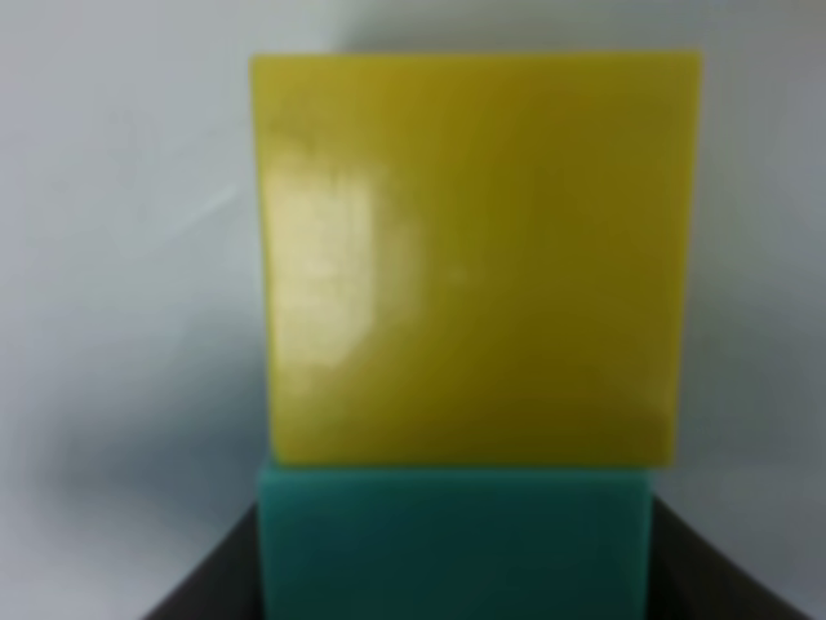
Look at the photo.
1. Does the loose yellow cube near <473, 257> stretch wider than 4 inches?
No
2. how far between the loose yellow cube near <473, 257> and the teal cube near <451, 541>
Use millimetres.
About 34 millimetres
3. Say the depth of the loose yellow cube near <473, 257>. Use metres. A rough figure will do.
About 0.09 metres
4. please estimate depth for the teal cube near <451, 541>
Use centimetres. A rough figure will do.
About 9 centimetres
